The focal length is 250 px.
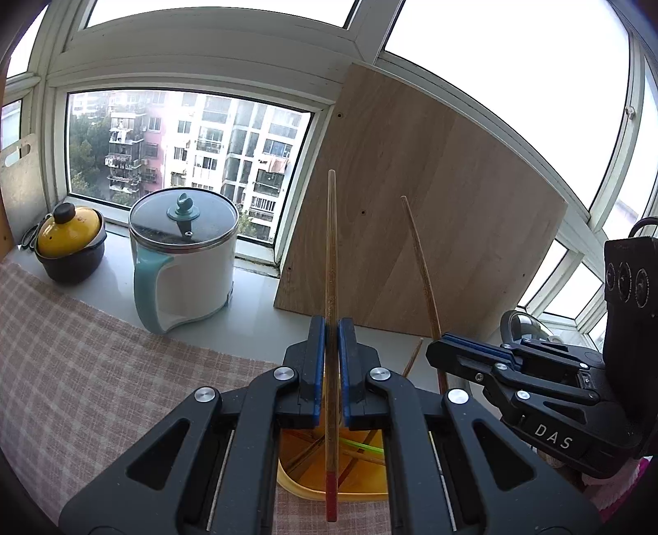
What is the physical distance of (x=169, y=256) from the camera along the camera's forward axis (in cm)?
25.1

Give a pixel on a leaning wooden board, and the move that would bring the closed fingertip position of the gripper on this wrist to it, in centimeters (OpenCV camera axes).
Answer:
(384,240), offset (8.5, -6.5, 26.0)

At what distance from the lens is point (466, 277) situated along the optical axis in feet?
1.44

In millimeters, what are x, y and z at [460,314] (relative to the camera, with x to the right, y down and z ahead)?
(279, 116, 483)

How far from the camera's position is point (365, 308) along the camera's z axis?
1.481 ft

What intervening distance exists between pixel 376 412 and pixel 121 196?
655 mm

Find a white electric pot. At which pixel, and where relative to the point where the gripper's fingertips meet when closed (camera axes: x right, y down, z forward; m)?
[183,264], offset (-0.176, -0.030, 0.138)

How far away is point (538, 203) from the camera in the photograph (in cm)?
37.5

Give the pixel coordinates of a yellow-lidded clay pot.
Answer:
(70, 243)

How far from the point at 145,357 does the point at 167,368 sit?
38mm

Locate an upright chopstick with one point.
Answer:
(331, 255)

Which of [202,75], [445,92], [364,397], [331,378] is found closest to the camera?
[364,397]

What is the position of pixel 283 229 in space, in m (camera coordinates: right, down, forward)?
(-0.090, -0.060, 0.480)

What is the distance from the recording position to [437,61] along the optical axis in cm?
32.9

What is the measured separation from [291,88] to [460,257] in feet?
1.30

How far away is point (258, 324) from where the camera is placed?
39.5 cm

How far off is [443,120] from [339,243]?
251 mm

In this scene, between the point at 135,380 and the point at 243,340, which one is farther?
the point at 243,340

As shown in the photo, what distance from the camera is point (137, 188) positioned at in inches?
16.90

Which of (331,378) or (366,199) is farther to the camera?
(366,199)

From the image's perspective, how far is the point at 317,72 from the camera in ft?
0.94
